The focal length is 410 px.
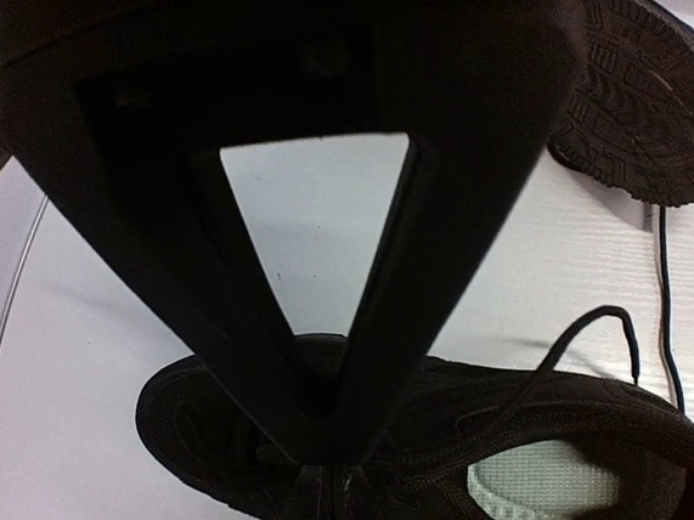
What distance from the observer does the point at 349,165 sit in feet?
0.905

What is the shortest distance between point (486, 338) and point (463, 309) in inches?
0.82

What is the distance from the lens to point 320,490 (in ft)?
0.245

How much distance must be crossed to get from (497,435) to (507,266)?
127mm

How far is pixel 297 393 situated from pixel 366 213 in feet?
0.664

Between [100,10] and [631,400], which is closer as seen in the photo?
[100,10]

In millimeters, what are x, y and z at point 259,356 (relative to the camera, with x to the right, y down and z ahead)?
(-13, 14, 60)

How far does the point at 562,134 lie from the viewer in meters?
0.222

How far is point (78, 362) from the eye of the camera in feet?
0.951

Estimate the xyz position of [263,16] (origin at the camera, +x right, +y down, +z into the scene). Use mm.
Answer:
(-7, -21, 31)

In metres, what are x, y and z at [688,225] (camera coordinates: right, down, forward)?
(0.210, -0.022, 0.194)

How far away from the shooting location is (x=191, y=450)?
0.543ft

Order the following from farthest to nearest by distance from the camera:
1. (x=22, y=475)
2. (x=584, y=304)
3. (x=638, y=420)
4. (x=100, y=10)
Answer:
1. (x=22, y=475)
2. (x=584, y=304)
3. (x=638, y=420)
4. (x=100, y=10)

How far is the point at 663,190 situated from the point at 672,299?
0.063 metres

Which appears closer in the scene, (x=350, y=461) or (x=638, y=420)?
(x=350, y=461)

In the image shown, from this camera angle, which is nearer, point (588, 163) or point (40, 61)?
point (40, 61)

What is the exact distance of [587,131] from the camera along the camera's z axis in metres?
0.196

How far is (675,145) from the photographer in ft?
0.494

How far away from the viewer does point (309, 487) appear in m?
0.076

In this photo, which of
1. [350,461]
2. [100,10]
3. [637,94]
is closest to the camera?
[100,10]

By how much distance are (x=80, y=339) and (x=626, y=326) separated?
15.57 inches

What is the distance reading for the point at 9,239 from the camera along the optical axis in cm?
38.1

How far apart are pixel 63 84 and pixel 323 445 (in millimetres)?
69
